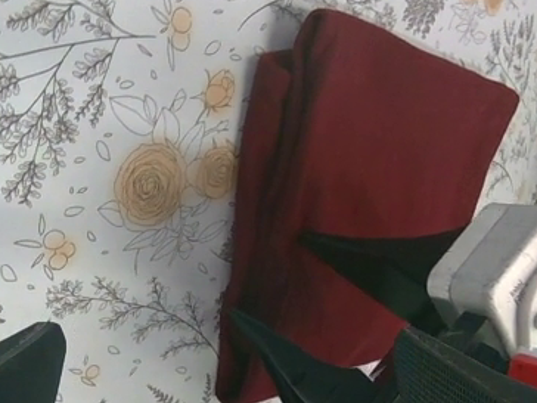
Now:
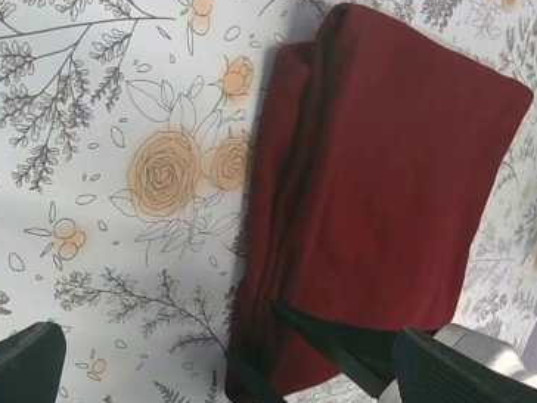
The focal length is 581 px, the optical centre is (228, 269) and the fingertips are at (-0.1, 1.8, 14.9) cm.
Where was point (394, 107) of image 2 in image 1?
[377, 112]
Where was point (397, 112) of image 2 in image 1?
[380, 118]
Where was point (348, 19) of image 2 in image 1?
[324, 24]
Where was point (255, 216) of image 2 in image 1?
[242, 223]
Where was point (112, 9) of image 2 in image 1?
[93, 30]
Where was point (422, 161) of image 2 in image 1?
[408, 165]
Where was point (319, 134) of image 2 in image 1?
[301, 142]
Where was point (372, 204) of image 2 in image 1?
[359, 208]
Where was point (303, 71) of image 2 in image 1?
[283, 79]
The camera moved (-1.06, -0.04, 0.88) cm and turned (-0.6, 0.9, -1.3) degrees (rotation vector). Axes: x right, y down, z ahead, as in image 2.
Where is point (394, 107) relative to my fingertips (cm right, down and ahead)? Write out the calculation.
Same point in image 1: (377, 112)
Lens distortion: small
Without the rotation = (377, 112) rotated by (0.6, -0.9, 1.3) degrees = (371, 109)
Parallax in x = 371 − 394 = -23 px
Pixels from centre = 371 − 228 = 143 px
Depth = (focal length × move right − pixels from centre × move ahead) / parallax = (581 × (-1.06) − 143 × 0.88) / (-23) = (-615.86 − 125.84) / (-23) = -741.7 / (-23) = 32.2 cm
Right of the camera = (x − centre x) × depth / focal length = (394 − 228) × 32.2 / 581 = 9.2 cm
Down from the camera = (y − centre y) × depth / focal length = (107 − 269) × 32.2 / 581 = -9.0 cm
From the fingertips = (right, down, depth) − fingertips = (9.2, -9.0, 32.2) − (-0.1, 1.8, 14.9) = (9.3, -10.8, 17.3) cm
Between the fingers? no
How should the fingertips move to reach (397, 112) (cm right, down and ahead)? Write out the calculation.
Same point in image 1: (380, 118)
Lens distortion: small
Without the rotation = (380, 118) rotated by (0.6, -0.9, 1.3) degrees = (374, 115)
Parallax in x = 374 − 397 = -23 px
Pixels from centre = 374 − 228 = 146 px
Depth = (focal length × move right − pixels from centre × move ahead) / parallax = (581 × (-1.06) − 146 × 0.88) / (-23) = (-615.86 − 128.48) / (-23) = -744.34 / (-23) = 32.4 cm
Right of the camera = (x − centre x) × depth / focal length = (397 − 228) × 32.4 / 581 = 9.4 cm
Down from the camera = (y − centre y) × depth / focal length = (112 − 269) × 32.4 / 581 = -8.8 cm
From the fingertips = (right, down, depth) − fingertips = (9.4, -8.8, 32.4) − (-0.1, 1.8, 14.9) = (9.5, -10.6, 17.5) cm
Between the fingers? no
